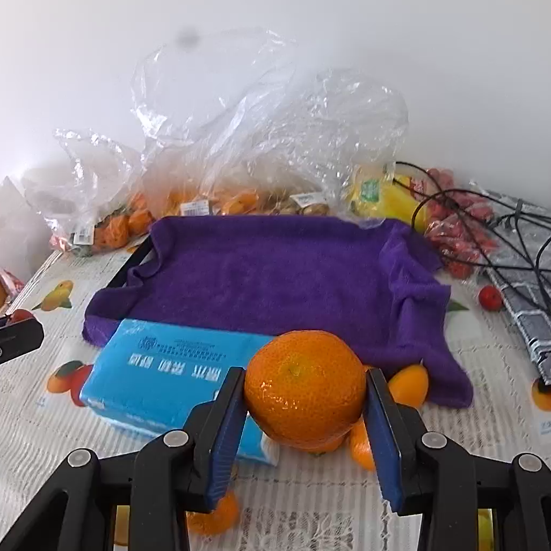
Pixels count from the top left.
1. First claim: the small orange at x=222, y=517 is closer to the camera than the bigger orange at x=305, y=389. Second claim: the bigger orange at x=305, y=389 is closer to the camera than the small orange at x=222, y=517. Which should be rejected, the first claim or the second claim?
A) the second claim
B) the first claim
B
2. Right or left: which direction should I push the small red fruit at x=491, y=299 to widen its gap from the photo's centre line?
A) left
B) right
B
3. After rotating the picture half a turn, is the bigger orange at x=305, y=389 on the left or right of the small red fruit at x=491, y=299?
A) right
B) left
A
